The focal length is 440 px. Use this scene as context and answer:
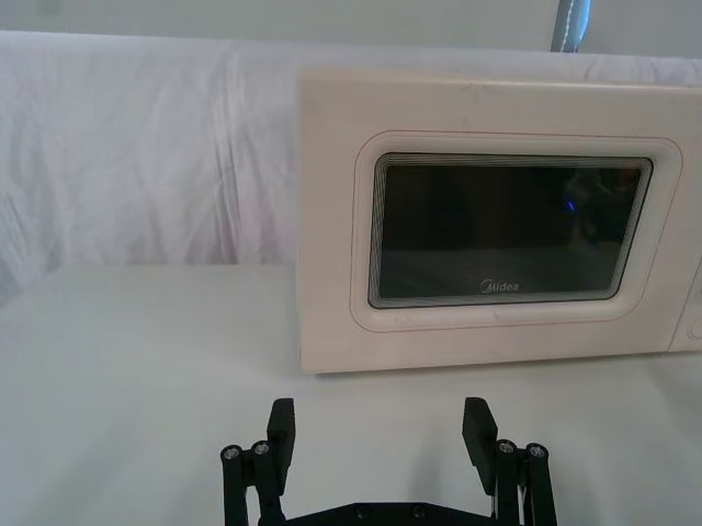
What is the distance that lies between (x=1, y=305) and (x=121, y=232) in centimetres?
22.1

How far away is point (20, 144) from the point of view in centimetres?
60.0

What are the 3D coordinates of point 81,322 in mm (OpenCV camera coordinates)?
(-293, 63, 464)

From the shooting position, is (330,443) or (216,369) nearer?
(330,443)

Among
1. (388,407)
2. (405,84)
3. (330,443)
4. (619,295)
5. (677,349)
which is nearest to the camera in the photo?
(405,84)

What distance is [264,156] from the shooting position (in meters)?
0.640

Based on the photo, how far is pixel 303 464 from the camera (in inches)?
11.75

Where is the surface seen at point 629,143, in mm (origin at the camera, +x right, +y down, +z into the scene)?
(206, -91, 323)

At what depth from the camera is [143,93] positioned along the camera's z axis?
0.592 m

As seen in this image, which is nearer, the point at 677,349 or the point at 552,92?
the point at 552,92

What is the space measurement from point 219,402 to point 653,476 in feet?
1.056

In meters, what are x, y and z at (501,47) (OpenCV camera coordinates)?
(0.288, -0.423, 0.842)

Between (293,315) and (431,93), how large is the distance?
0.961 ft

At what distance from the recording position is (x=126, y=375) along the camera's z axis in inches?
15.13

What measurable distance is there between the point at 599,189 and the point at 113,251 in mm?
656

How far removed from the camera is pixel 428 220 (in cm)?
33.0

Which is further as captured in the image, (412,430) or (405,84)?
(412,430)

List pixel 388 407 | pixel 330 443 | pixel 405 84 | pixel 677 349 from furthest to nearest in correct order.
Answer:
pixel 677 349, pixel 388 407, pixel 330 443, pixel 405 84

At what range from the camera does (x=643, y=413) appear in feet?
1.150

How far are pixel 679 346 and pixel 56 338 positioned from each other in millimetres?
617

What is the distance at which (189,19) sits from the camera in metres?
0.771

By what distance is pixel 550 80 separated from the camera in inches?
11.87

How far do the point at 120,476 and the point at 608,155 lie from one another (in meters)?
0.415
